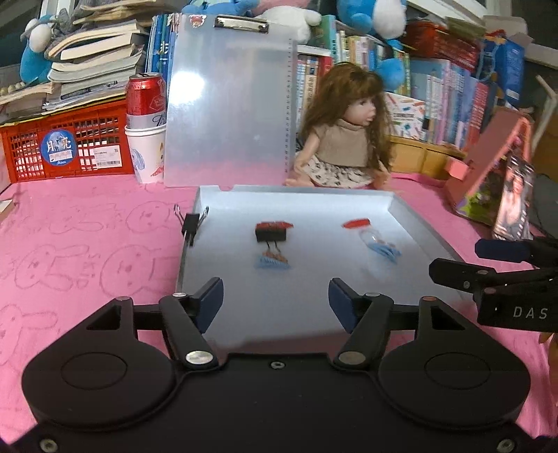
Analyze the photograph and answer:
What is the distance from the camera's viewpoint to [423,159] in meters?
0.551

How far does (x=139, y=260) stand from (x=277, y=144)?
294mm

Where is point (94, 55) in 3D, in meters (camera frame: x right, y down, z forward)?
(-0.323, -0.289, 0.303)

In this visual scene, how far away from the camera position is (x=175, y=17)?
1.076 feet

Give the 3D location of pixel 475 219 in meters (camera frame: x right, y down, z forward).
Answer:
(0.400, 0.001, 0.413)

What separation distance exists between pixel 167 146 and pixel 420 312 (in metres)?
0.407

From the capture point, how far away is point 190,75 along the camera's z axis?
37.3 cm

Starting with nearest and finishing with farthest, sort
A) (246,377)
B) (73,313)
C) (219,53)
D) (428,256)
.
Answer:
(246,377) < (73,313) < (428,256) < (219,53)

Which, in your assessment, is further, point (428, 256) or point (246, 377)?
point (428, 256)

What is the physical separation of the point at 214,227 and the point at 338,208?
0.181 m

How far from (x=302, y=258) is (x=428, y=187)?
0.428 metres

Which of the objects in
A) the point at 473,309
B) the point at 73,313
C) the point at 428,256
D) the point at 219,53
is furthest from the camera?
the point at 219,53

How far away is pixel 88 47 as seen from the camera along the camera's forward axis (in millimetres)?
287

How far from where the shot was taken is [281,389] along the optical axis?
0.049 metres

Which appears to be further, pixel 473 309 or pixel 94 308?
pixel 473 309

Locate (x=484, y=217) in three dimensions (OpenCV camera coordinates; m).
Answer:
(0.418, -0.003, 0.402)

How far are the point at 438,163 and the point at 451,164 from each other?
0.141m

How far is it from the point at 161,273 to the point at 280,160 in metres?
0.281

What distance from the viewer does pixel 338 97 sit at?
379 mm

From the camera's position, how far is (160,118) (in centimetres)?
36.2

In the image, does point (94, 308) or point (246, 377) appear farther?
point (94, 308)

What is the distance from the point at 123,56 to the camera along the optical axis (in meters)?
0.321

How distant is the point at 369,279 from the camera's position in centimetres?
26.1
